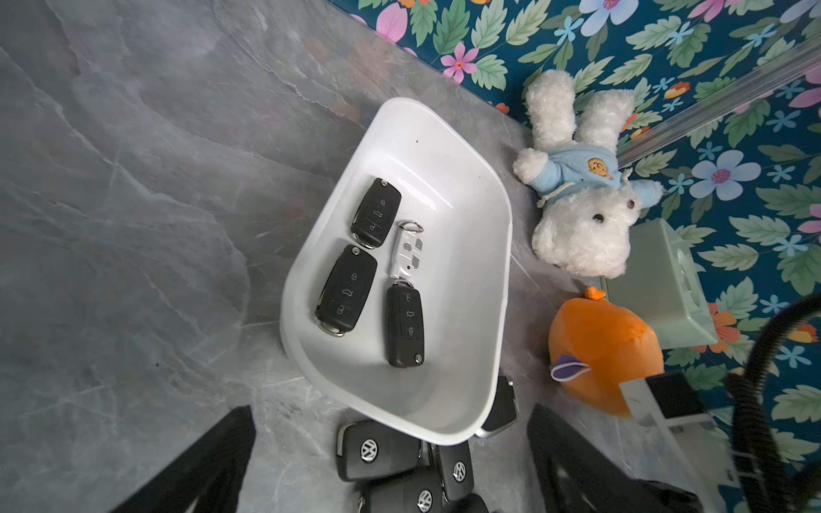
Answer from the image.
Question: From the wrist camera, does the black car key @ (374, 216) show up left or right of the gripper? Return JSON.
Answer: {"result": "left"}

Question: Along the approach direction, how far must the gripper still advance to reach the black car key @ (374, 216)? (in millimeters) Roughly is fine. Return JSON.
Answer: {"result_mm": 183}

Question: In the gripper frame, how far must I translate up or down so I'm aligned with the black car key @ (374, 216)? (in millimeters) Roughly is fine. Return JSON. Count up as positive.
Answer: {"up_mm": 3}

